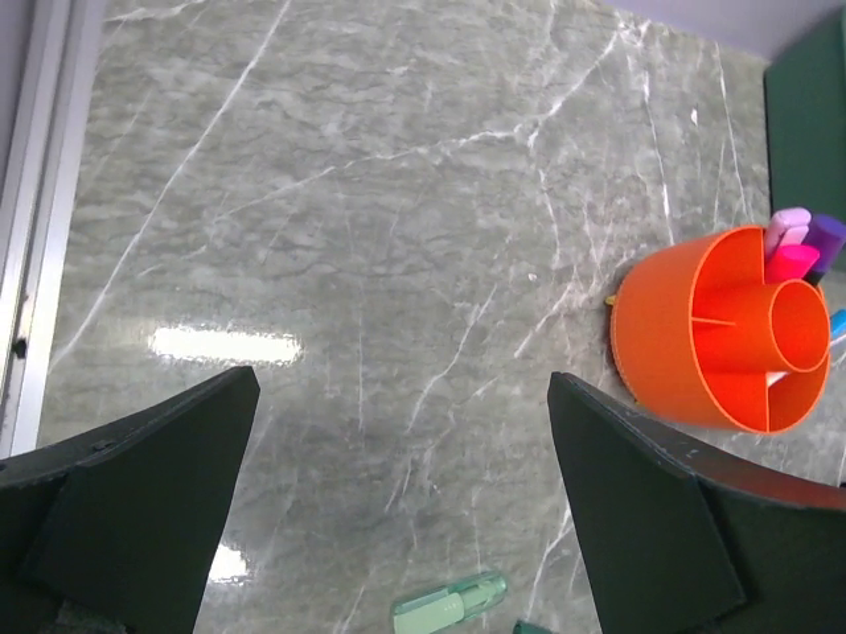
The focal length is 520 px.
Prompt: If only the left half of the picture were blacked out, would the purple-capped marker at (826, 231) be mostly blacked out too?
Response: No

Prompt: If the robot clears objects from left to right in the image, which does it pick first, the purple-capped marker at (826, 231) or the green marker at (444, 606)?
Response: The green marker

